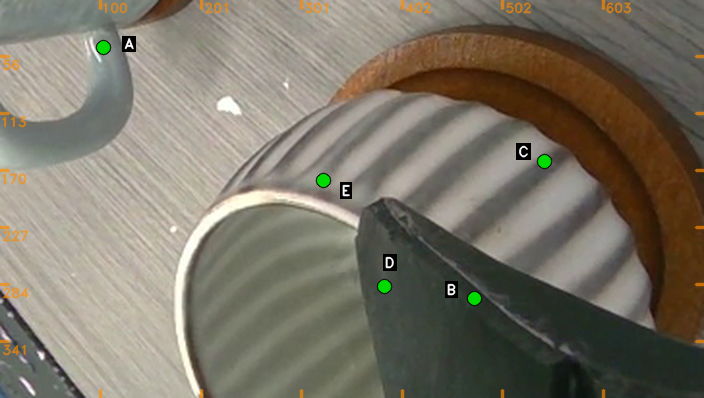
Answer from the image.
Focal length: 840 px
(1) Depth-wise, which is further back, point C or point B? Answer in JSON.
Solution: {"result": "point C"}
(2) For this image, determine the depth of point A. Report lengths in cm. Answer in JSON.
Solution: {"result_cm": 26.1}
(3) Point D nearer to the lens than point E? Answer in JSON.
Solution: {"result": true}
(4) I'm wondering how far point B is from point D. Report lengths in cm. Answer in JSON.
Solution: {"result_cm": 3.9}
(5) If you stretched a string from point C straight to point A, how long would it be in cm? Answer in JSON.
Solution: {"result_cm": 14.5}
